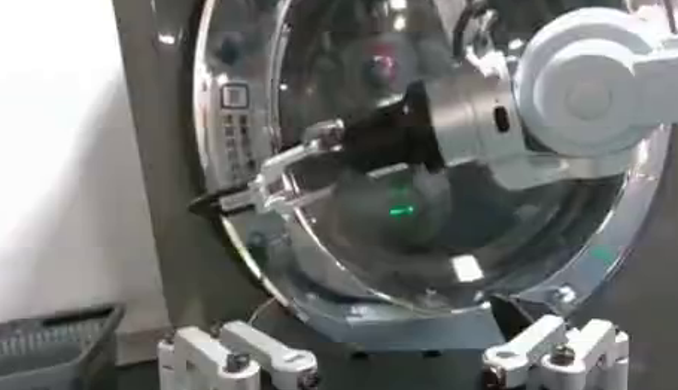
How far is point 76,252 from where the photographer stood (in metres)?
1.267

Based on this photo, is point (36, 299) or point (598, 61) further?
point (36, 299)

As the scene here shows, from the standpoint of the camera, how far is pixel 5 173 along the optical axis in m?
1.200

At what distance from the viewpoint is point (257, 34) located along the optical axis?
17.62 inches

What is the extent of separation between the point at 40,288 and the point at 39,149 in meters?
0.350

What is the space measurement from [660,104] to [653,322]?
611 millimetres

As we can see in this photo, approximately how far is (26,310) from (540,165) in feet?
4.437

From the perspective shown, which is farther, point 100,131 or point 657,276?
point 100,131

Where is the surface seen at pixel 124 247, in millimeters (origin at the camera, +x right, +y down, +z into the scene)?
(-548, 135, 1284)

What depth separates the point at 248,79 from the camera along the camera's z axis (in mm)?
450

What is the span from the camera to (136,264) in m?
1.298

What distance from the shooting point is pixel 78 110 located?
1202mm

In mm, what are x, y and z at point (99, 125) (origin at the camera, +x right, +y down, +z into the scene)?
(-583, -169, 1219)

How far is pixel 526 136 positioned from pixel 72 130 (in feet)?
3.875

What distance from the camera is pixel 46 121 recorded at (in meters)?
1.194

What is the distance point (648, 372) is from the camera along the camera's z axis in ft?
2.510

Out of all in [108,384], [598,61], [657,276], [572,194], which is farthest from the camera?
[108,384]
